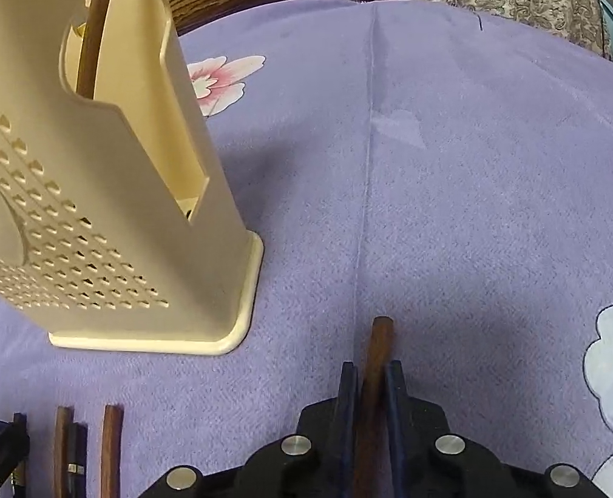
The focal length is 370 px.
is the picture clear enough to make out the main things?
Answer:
yeah, it's a little soft but the main things are easy to make out.
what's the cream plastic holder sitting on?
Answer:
it's sitting on a purple cloth with a flower pattern.
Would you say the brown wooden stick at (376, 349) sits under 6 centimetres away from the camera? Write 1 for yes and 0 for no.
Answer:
0
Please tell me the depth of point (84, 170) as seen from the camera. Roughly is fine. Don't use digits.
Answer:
seven centimetres
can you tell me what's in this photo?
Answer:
a black gripper has its fingers around a brown stick over a purple floral cloth, with a cream plastic holder and a few more sticks off to the left.
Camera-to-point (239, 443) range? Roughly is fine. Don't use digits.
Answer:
twelve centimetres
